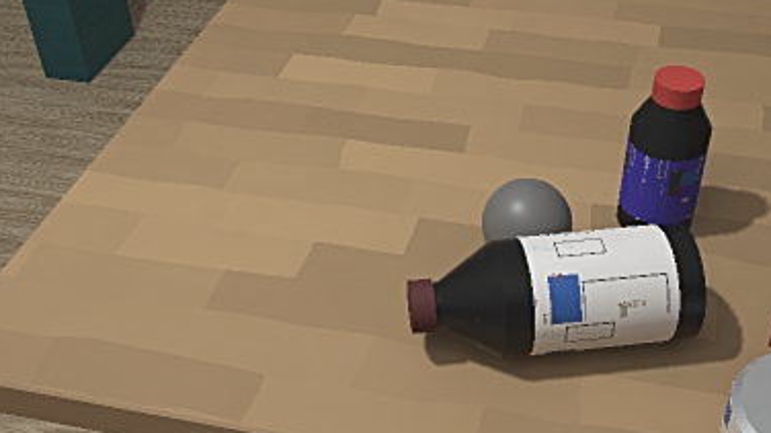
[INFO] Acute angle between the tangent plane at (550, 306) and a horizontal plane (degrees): 58
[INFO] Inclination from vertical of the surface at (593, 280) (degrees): 53
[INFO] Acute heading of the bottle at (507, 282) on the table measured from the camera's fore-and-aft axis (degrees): 86
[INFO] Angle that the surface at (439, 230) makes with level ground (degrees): 0
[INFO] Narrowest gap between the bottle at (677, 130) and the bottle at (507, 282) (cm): 3.9
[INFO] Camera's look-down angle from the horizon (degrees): 39
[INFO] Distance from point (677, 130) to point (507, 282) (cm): 15.5
